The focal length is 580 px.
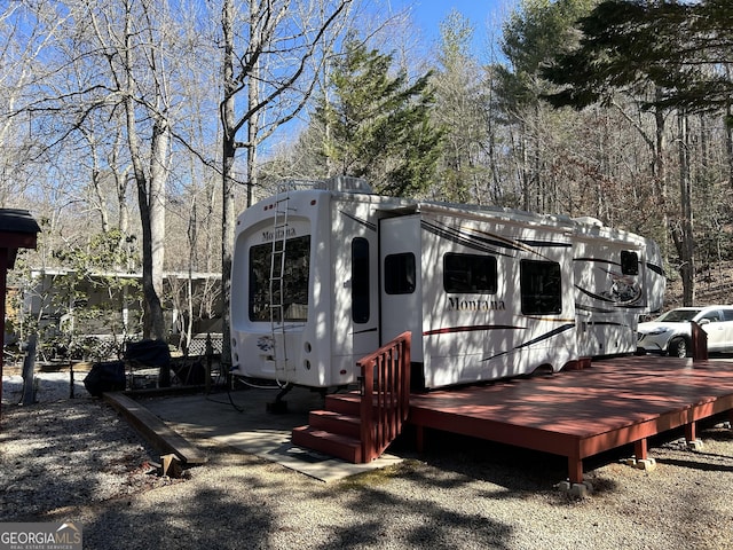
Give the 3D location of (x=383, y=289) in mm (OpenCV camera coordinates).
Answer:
(191, 165, 6680)

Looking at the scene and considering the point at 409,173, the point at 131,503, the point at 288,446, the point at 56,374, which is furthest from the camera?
the point at 409,173

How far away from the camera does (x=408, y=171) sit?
20.1m

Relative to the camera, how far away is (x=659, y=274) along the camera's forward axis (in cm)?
1127

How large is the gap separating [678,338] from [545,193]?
14.8 metres

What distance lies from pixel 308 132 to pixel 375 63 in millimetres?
3298

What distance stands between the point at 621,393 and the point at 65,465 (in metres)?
5.75

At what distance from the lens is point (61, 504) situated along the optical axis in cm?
449

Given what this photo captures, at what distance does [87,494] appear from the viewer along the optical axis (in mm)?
4699

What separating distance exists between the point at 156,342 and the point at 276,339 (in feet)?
12.6

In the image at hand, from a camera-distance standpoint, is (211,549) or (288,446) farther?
(288,446)

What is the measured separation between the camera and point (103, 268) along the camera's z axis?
1316 cm

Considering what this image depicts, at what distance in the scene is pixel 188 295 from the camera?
18078 millimetres

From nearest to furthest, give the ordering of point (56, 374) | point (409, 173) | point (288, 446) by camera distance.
point (288, 446)
point (56, 374)
point (409, 173)

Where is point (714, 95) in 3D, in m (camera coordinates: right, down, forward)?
(4.42, -2.28, 7.38)

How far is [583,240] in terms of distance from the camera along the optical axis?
30.0ft

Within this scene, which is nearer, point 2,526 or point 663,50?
point 2,526

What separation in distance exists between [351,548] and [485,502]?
127 centimetres

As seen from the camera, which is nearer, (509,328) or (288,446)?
(288,446)

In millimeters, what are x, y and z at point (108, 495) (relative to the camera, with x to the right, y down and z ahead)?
(-2068, 1765, 4648)

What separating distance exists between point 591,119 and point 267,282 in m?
19.6

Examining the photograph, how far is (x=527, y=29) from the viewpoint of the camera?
24.8 metres

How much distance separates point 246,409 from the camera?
8.06 meters
